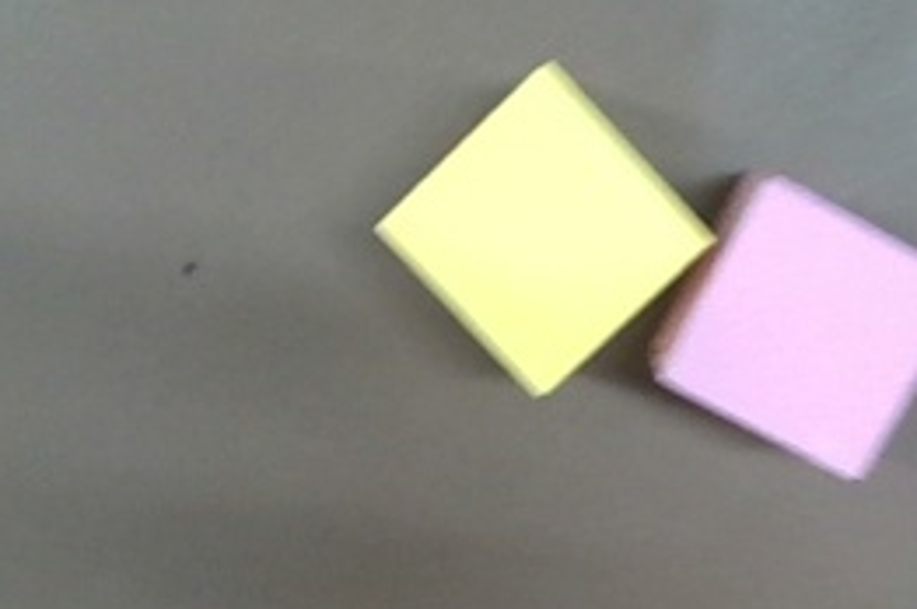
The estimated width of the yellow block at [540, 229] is 6.2 cm.
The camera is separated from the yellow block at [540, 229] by 34.7 cm.
